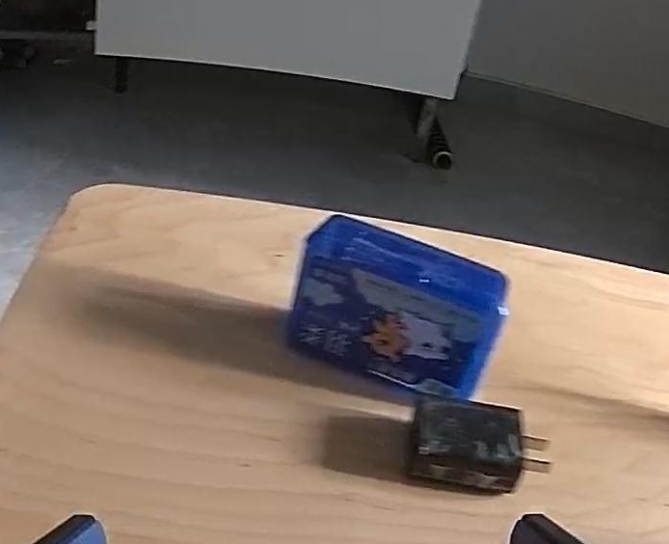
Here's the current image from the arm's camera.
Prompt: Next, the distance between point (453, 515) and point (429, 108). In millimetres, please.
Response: I'd say 1135 millimetres.

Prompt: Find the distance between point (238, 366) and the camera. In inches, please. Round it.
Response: I'd estimate 12 inches.

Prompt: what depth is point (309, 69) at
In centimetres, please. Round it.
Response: 114 centimetres from the camera.

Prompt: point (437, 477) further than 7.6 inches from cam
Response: Yep.

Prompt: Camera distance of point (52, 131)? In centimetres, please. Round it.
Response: It's roughly 125 centimetres from the lens.

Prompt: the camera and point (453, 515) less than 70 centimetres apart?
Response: Yep.

